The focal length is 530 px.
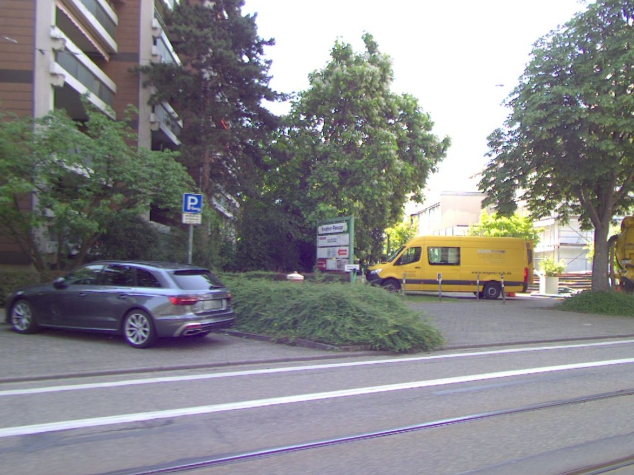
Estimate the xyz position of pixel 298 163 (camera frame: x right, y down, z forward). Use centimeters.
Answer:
(-93, -365, 2761)

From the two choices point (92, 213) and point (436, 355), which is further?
point (92, 213)

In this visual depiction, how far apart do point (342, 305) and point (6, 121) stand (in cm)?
1097

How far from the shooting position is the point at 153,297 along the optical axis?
8895mm

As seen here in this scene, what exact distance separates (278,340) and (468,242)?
47.8ft

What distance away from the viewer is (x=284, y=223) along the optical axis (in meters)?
23.2

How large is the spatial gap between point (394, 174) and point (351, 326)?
663 inches

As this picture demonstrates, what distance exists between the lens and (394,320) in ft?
33.1

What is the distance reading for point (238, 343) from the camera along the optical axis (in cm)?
958

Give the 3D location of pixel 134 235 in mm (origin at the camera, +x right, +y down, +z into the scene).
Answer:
(-5838, -41, 17351)

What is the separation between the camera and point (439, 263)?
22.4 meters

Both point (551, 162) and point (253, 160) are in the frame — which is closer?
point (551, 162)

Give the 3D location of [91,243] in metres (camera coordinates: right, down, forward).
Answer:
(-7.09, 0.18, 17.06)

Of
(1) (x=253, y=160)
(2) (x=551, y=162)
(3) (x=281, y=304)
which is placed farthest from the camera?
(1) (x=253, y=160)

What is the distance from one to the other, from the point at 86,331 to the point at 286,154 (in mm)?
14557

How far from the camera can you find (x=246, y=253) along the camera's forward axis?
925 inches

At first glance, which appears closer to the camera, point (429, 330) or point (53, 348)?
point (53, 348)

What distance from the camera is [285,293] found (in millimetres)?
10977

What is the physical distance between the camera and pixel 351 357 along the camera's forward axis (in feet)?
28.8

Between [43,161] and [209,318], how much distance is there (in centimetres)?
761

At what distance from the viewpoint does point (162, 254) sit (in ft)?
66.3

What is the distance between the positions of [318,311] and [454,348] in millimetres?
2597

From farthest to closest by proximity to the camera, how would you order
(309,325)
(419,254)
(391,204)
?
(391,204) → (419,254) → (309,325)
